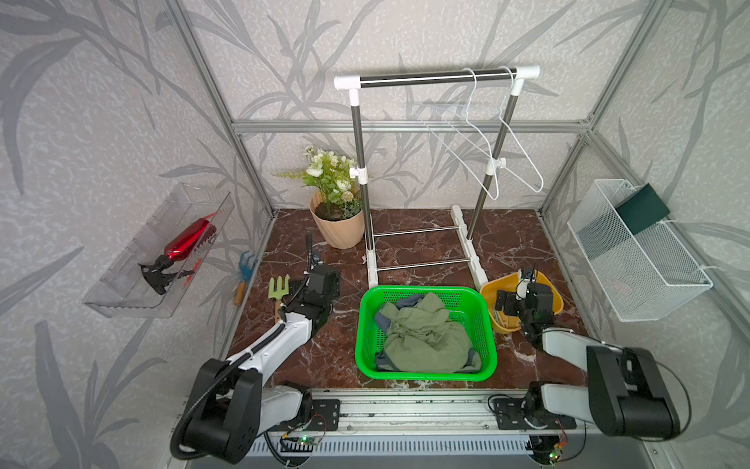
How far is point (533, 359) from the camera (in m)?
0.843
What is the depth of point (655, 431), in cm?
41.3
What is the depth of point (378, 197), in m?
1.230
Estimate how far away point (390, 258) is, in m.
1.076
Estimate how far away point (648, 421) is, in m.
0.415
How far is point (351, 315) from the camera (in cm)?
93.6
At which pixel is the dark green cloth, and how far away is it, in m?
(634, 212), 0.748 m
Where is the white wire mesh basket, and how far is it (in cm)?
(645, 282), 63.0 cm
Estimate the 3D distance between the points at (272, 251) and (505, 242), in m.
0.901
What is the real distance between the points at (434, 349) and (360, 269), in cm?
41.4
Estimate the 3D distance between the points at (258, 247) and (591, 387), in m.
1.139
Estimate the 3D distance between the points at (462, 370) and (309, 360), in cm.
43.6
